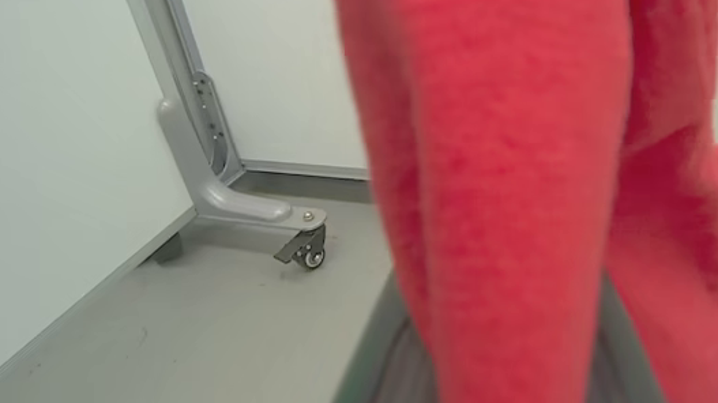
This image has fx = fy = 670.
What's the range from the camera to the spot at pixel 214,266?
The spot at pixel 214,266 sits about 106.7 cm away.
Does the camera see the spot at pixel 40,230 from a shorter distance than the spot at pixel 194,248?
Yes
I'd like the distance from the camera to the spot at pixel 294,300.
Approximately 95.4 cm.
what is distance of the spot at pixel 301,198 to the camera
Around 116.2 cm.
Tell me if the spot at pixel 4,91 is beyond 110 cm from the camera.
No
please estimate depth for the spot at pixel 232,82
The depth is 106.8 cm.
